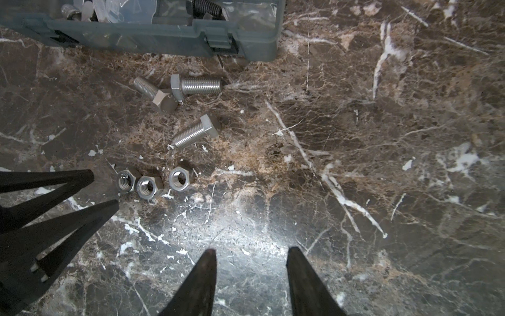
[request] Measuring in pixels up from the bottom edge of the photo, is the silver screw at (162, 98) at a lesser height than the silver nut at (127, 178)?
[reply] no
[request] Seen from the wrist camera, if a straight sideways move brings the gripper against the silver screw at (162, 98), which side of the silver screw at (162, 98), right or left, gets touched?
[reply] right
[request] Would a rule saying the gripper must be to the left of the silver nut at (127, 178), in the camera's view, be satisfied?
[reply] no
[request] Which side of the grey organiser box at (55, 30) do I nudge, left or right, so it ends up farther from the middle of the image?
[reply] right
